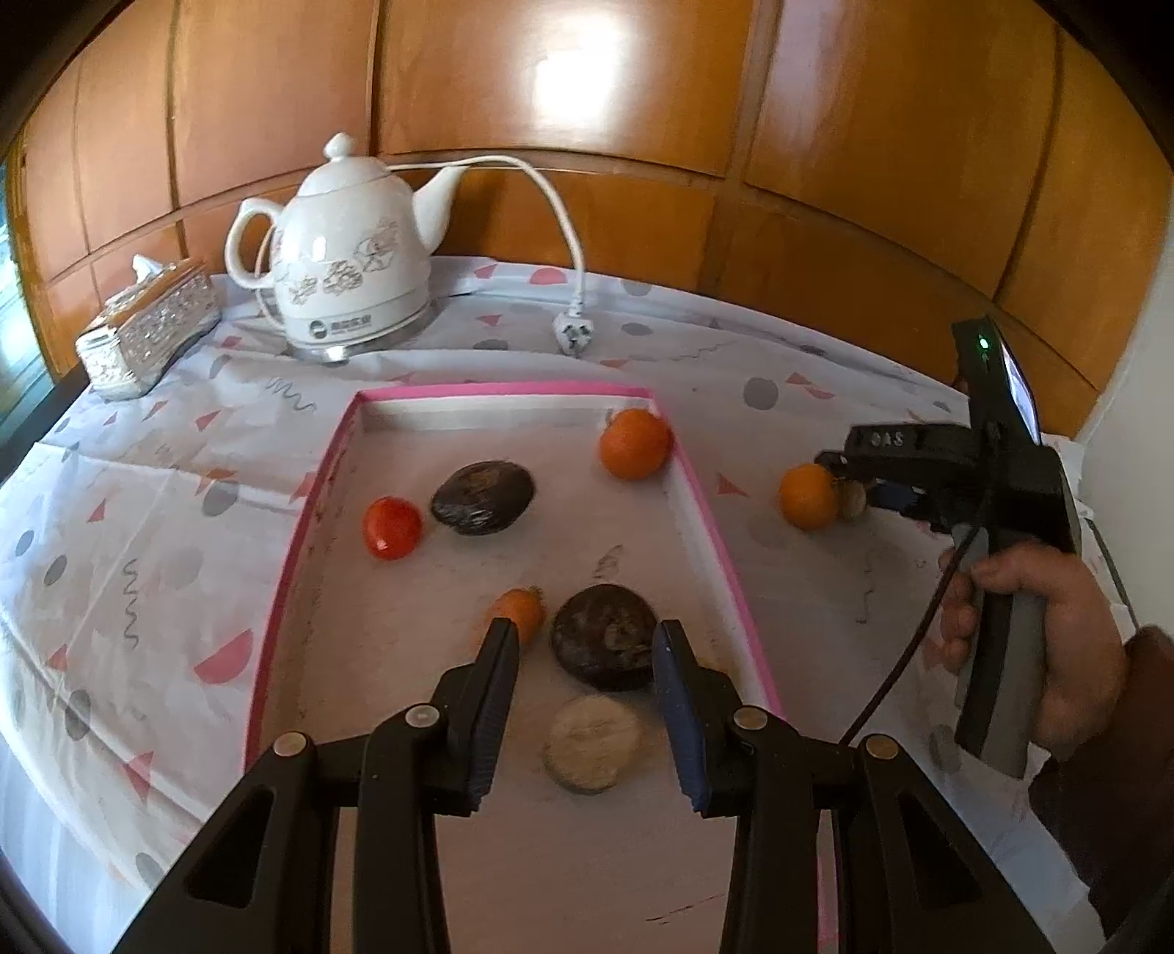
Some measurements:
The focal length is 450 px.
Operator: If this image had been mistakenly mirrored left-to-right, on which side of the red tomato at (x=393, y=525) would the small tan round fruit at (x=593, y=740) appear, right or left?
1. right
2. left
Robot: 2.
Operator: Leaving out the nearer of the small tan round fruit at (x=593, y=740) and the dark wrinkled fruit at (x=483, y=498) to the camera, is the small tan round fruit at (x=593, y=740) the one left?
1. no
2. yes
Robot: 1.
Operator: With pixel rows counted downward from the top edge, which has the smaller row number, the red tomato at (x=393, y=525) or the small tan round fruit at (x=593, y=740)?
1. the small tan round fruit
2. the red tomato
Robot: 2.
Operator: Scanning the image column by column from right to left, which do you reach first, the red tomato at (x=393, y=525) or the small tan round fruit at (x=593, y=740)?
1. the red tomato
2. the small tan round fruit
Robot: 2.
